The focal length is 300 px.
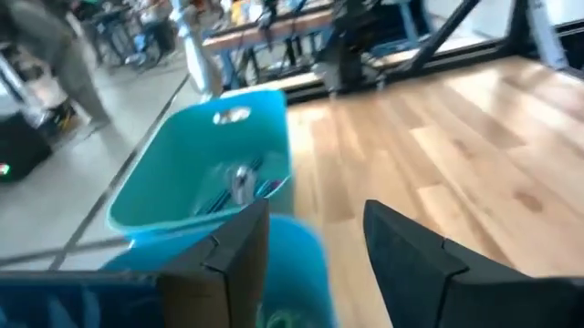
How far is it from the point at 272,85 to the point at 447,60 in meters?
0.437

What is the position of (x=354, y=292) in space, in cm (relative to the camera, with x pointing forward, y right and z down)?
(30.7, 6.3, 13.1)

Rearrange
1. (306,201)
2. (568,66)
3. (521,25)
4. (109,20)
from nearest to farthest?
1. (306,201)
2. (568,66)
3. (521,25)
4. (109,20)

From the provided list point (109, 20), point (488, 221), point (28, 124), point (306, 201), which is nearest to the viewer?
point (488, 221)

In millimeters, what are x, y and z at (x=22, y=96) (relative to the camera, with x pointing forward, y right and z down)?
(3299, -3069, -798)

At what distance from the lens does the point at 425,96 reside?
600 millimetres

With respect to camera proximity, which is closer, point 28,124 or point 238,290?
point 238,290

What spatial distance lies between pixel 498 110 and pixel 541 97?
0.081 meters

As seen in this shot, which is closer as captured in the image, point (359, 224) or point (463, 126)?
point (359, 224)

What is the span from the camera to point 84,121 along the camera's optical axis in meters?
3.682

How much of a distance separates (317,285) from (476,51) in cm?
70.0

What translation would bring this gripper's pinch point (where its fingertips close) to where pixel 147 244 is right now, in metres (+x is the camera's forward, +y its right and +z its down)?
(0.141, -0.136, 0.048)

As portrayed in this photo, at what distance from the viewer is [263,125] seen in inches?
19.69

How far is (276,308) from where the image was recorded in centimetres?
28.8

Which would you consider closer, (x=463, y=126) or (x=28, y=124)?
(x=463, y=126)

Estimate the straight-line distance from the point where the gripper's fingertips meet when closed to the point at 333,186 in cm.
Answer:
33.9

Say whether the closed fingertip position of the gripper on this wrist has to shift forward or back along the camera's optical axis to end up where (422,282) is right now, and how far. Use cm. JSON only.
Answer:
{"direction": "back", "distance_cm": 4.2}

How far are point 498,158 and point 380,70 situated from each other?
36.6 cm

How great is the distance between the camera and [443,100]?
1.869ft

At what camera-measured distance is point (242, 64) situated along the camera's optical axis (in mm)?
1902

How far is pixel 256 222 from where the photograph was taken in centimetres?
8.3

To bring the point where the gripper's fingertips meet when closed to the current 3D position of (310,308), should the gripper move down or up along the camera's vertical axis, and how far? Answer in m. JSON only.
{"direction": "down", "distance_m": 0.113}

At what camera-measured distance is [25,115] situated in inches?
123.56

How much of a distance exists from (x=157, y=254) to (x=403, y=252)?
0.769 ft

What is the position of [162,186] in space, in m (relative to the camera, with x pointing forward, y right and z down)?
(0.400, -0.178, 0.027)

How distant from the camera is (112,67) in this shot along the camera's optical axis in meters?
5.299

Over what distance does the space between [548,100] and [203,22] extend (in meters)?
0.612
